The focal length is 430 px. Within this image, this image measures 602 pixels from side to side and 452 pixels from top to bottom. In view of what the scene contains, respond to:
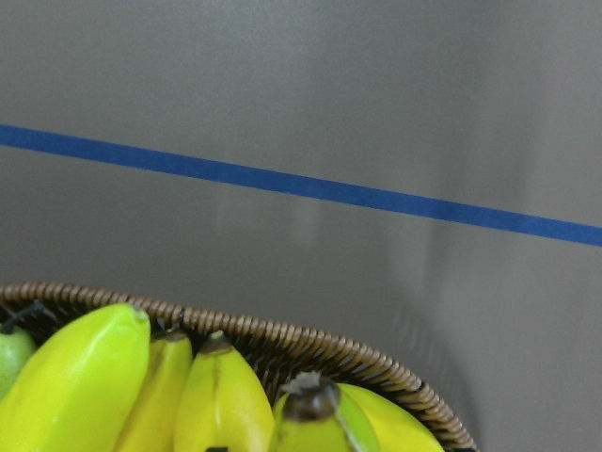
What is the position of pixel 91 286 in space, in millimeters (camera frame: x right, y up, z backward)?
(-106, -31, -219)

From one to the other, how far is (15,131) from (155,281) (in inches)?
3.93

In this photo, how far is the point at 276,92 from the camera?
0.709ft

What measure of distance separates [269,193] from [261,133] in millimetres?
30

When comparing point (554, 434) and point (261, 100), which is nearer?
point (261, 100)

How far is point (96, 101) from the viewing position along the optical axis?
21.2 cm

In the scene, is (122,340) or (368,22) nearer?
(122,340)

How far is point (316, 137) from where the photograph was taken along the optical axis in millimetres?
219

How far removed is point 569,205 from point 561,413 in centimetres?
11.5

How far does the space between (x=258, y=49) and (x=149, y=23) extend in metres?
0.054

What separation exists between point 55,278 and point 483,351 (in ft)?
0.741

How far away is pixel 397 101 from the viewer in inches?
8.64

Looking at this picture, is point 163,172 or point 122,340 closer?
point 122,340

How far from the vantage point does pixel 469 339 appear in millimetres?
232

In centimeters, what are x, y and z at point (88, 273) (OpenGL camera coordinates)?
(-10.7, -2.5, -21.9)

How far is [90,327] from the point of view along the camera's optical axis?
138mm

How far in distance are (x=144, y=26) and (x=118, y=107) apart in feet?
0.135

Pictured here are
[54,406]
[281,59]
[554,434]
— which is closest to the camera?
[54,406]

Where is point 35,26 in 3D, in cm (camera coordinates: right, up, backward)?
(-12.8, 9.5, -20.8)

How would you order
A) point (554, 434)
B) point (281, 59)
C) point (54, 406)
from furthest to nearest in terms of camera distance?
point (554, 434)
point (281, 59)
point (54, 406)

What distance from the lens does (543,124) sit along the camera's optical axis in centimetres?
22.4

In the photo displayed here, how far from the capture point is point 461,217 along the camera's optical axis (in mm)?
226

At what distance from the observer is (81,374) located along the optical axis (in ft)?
0.435
